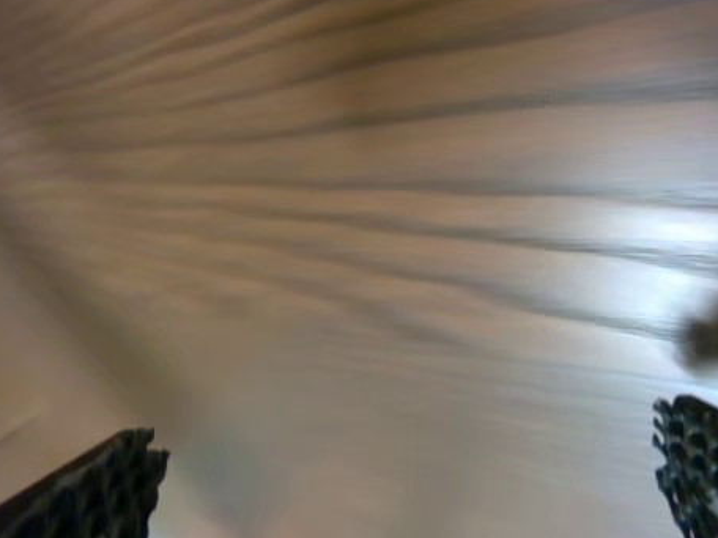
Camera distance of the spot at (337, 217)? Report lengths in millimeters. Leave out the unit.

132

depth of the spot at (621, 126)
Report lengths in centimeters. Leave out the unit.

8.0

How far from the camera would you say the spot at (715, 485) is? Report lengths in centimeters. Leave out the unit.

7.6

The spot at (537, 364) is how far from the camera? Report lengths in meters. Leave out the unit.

0.119

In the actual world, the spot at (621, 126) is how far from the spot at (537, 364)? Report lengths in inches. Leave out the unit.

2.3

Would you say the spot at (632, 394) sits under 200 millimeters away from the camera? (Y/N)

Y

